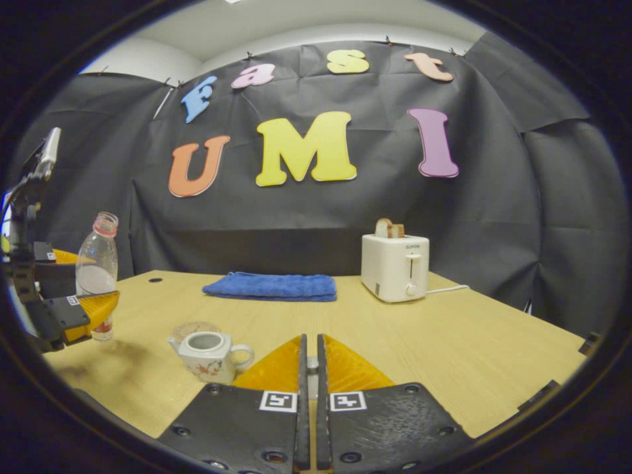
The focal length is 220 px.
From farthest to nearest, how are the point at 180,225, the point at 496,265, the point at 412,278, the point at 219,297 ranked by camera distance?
1. the point at 180,225
2. the point at 496,265
3. the point at 219,297
4. the point at 412,278

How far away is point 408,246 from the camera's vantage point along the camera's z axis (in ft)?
1.435

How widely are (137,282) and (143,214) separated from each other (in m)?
0.443

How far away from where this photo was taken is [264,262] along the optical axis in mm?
731

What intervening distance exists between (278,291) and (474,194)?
72.5 cm

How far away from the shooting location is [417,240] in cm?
44.0

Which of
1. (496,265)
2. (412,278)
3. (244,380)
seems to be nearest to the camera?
(244,380)

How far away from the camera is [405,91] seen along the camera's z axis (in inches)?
23.80

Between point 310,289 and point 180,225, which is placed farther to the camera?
point 180,225

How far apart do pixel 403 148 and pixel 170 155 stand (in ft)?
3.383

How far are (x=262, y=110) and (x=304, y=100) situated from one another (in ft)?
0.610

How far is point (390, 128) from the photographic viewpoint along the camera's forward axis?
62.9 cm

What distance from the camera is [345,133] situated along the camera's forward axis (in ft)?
2.194

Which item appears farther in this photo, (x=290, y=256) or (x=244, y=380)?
(x=290, y=256)

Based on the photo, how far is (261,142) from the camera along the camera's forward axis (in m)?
0.739

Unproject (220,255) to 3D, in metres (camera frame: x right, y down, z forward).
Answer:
(-0.364, 0.079, 0.747)

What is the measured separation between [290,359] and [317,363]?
0.016 metres

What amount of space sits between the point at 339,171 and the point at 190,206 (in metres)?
0.606

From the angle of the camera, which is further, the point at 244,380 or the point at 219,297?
the point at 219,297

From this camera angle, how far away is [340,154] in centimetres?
67.6

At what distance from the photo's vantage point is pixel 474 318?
32.0 cm

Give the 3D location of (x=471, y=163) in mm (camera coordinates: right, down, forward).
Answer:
(546, -299, 562)

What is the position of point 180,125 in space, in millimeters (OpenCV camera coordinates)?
(-717, -680, 809)
